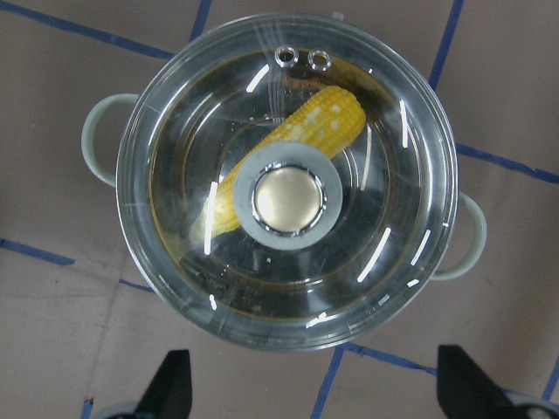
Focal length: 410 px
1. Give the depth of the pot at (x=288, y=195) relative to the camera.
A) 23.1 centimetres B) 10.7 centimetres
A
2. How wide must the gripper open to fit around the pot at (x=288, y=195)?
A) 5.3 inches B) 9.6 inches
B
